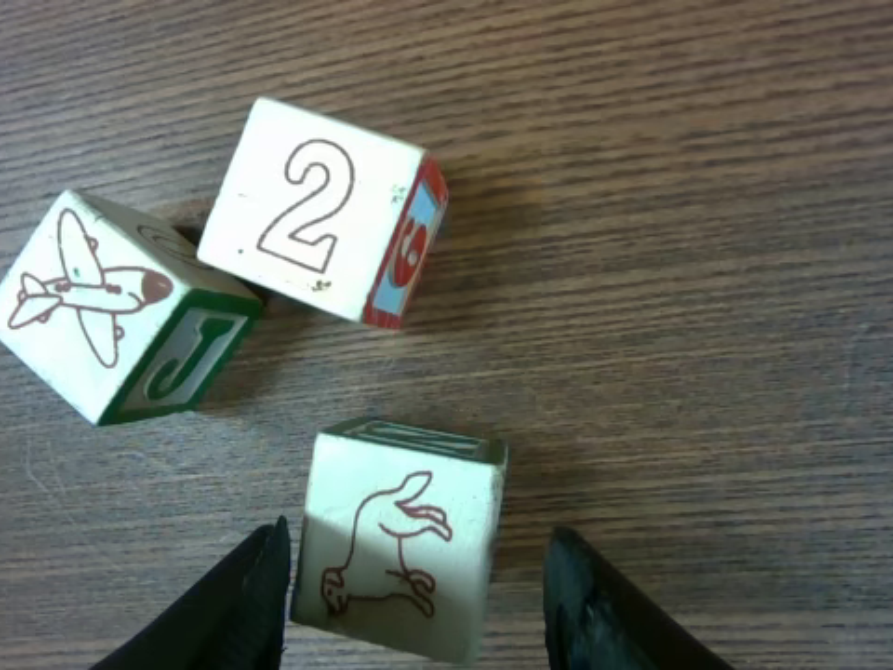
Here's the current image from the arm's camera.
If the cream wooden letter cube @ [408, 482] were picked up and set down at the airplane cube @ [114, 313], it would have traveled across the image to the left.
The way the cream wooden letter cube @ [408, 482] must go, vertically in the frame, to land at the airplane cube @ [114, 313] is up.
